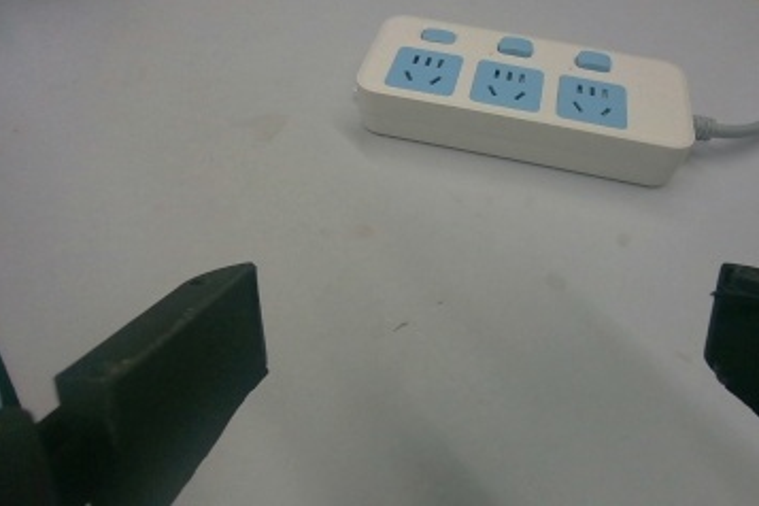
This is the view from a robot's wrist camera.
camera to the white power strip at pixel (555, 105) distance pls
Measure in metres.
0.221 m
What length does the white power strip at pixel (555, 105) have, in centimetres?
16.2 cm
